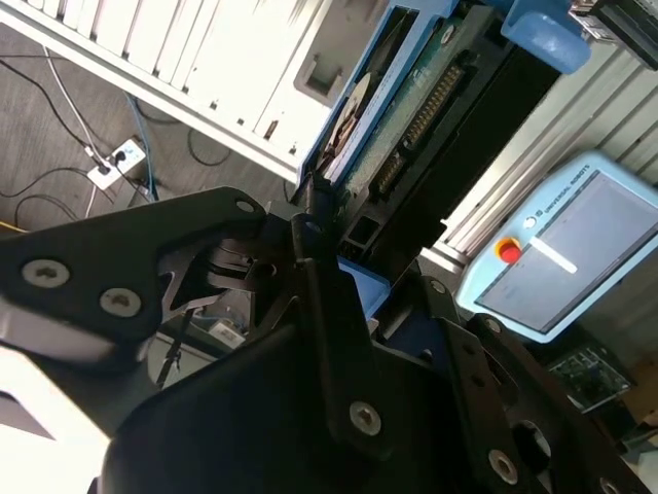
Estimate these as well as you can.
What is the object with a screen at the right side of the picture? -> A robot teach pendant
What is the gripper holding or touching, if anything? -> The gripper's fingertips are at a blue-framed electronic device, but it is unclear whether they are gripping it.
Determine whether the disk at [354, 105] is positioned at a distance of less than 0.07 m from the camera. -> Nope.
How far does the camera sit from the point at [143, 369]? I need it in metres. Tell me briefly. -> That's 0.070 m.
Let me know the depth of the point at [256, 351]. I need it in metres. Tell me briefly. -> The camera is 0.076 m from the point at [256, 351].
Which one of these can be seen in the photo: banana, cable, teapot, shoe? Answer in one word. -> Cable
Depth to the point at [520, 72], please. I need it in metres. Tell me briefly. -> Roughly 0.101 m from the viewpoint.
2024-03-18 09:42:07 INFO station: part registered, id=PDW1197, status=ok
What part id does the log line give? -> PDW1197
